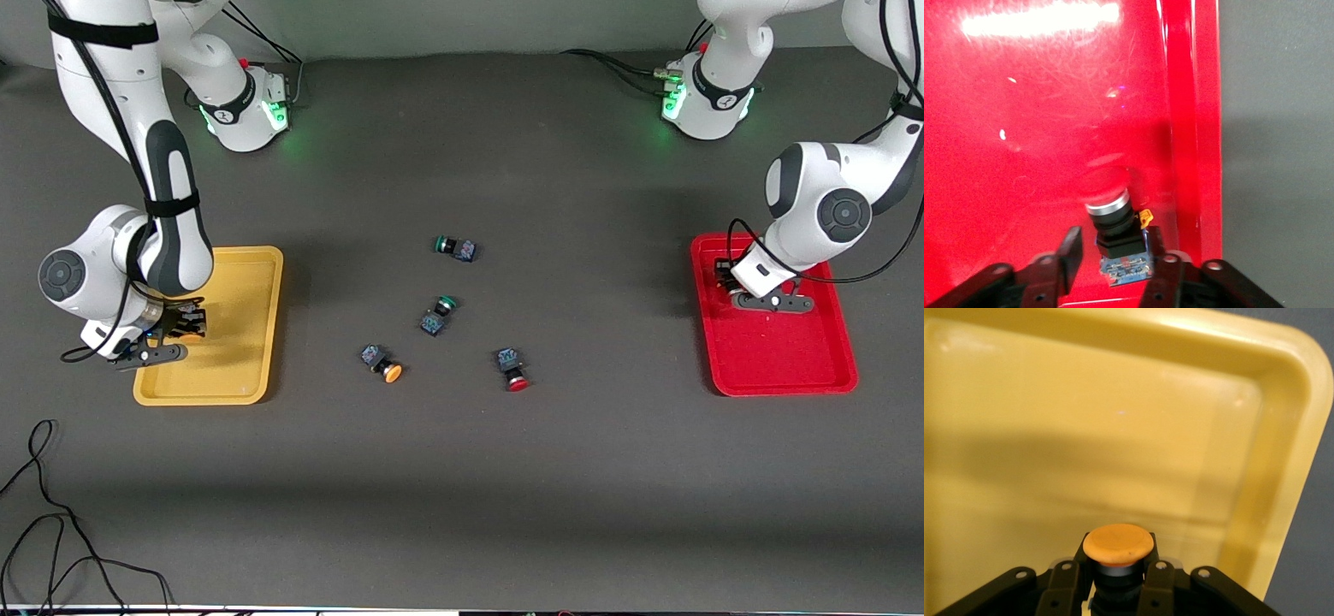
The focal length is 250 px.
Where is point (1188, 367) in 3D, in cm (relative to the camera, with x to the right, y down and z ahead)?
(3.7, -6.1, 15.8)

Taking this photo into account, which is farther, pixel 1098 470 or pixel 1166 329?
pixel 1098 470

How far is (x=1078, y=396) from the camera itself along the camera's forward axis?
160 mm

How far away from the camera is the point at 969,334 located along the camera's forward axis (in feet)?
0.491

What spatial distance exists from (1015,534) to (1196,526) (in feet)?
0.439

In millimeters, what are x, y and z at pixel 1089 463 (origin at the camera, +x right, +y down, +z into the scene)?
(-28, 0, 171)

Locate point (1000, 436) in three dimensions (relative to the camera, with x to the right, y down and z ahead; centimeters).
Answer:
(-8.7, -1.8, 16.4)

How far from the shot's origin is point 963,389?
0.514 ft

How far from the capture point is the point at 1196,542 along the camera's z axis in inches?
7.35

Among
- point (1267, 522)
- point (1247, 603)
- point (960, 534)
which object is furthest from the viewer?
point (960, 534)

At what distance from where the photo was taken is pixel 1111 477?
6.82 inches

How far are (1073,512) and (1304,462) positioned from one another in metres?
0.152

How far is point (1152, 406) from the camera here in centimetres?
16.3

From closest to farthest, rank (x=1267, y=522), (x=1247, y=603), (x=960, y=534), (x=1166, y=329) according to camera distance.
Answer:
(x=1247, y=603) < (x=1166, y=329) < (x=1267, y=522) < (x=960, y=534)

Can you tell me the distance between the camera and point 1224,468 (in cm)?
17.4

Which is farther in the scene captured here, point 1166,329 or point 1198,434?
point 1198,434

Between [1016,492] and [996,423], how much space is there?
4.8 cm

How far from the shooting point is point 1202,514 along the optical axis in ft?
0.596

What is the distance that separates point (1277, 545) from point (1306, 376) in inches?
4.05

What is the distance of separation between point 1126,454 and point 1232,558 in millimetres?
109

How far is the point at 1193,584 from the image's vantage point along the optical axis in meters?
0.107

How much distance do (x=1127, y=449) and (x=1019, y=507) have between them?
8.9 centimetres
